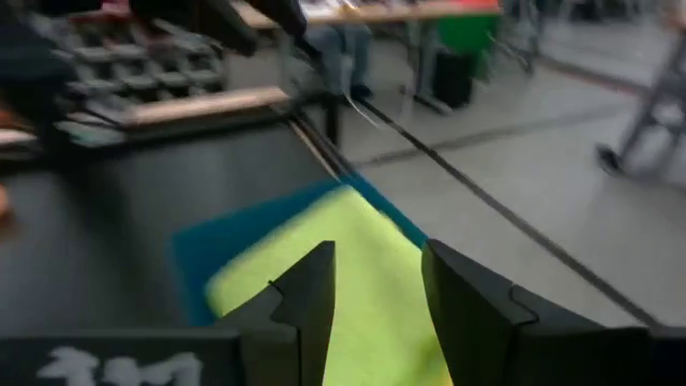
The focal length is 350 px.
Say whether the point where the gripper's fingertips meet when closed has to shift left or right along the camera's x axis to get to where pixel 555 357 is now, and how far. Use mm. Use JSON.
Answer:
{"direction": "right", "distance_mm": 19}

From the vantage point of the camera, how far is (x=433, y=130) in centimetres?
255.1

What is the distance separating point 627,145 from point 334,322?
254.2 cm

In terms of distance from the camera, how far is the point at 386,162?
2.16 m

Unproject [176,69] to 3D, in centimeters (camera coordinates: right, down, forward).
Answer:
(-94.9, -70.9, 194.1)

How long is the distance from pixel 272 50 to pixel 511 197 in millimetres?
2886

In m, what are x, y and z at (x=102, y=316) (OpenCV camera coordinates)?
(-0.211, 0.107, 0.299)

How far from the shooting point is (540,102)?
2998 mm

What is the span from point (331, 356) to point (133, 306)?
0.658 ft

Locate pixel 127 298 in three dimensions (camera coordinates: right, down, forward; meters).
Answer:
(-0.199, 0.096, 0.314)

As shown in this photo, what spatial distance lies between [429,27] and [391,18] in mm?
671

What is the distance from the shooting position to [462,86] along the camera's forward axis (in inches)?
108.26

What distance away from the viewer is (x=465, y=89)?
279.8 cm

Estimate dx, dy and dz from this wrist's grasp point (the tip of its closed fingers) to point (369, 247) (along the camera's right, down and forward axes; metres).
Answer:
(0.009, 0.022, 0.160)

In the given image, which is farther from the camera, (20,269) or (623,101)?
(623,101)

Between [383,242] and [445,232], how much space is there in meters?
1.46

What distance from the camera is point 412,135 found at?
2.46 meters

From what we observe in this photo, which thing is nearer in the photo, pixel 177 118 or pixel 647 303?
pixel 177 118

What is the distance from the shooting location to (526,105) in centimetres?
293.4

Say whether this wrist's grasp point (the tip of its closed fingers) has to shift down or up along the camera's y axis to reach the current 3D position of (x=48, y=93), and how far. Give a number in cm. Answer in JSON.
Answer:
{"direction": "up", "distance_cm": 15.2}

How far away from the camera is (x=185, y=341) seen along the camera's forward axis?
34 mm

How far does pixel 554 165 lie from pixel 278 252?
231.1 centimetres

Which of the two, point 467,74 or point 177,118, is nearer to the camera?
point 177,118

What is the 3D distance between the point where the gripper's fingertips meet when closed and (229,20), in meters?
0.15

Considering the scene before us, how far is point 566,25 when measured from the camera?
4.82 meters

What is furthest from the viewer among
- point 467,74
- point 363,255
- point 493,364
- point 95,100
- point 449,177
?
point 467,74

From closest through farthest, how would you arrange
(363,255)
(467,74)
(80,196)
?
(363,255) < (80,196) < (467,74)
